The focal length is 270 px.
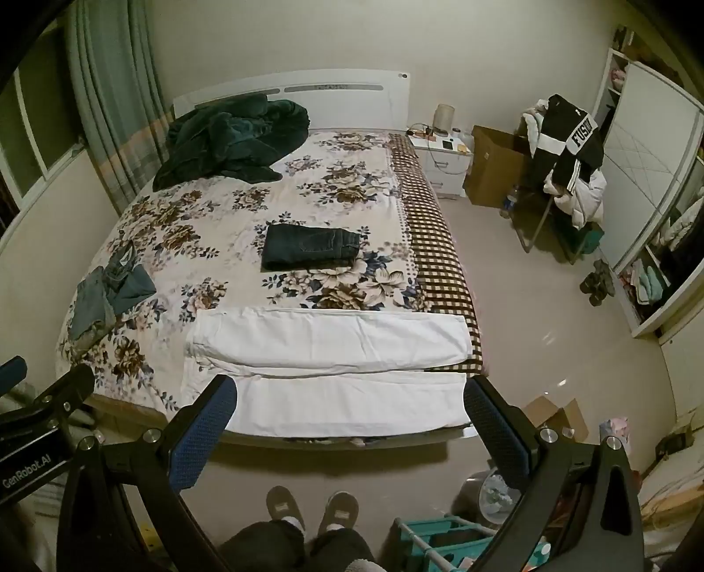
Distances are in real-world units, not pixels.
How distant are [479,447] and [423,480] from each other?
0.936ft

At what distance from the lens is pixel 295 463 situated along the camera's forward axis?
3.072ft

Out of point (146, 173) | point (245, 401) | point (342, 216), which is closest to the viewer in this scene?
point (245, 401)

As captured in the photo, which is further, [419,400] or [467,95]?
[467,95]

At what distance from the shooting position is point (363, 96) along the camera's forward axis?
1.530 m

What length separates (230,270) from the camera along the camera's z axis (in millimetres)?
887

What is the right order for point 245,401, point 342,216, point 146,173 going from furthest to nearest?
1. point 146,173
2. point 342,216
3. point 245,401

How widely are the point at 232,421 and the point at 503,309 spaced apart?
1.460 m

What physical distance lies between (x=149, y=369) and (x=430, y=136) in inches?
83.05

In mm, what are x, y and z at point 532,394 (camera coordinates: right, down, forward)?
(950, 497, 1119)

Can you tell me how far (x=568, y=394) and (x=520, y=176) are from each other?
1544 millimetres

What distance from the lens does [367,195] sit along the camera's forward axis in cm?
114.8

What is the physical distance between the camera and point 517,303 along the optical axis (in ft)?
4.708

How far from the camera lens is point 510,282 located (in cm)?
152.5

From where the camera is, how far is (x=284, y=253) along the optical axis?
0.875 meters

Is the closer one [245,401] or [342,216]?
[245,401]

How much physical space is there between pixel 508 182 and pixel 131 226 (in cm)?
248.8

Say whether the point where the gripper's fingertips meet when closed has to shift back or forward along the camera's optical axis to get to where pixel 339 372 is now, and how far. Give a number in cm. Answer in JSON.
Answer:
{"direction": "forward", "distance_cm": 58.4}

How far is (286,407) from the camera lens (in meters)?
0.656

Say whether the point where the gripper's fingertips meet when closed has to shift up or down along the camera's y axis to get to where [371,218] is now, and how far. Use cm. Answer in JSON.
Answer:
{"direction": "up", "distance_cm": 35.2}

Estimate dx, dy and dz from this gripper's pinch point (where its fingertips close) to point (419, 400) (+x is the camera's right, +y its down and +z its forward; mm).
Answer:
(183, 232, 535)

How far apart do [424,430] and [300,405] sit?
32.6 centimetres

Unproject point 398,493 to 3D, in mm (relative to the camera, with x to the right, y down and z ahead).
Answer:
(197, 775, 872)

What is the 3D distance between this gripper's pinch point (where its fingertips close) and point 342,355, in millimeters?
605

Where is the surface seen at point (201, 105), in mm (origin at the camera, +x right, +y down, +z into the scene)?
(-1150, -1500, 1501)

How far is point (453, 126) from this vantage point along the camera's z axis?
1730mm

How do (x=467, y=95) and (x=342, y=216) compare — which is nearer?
(x=342, y=216)
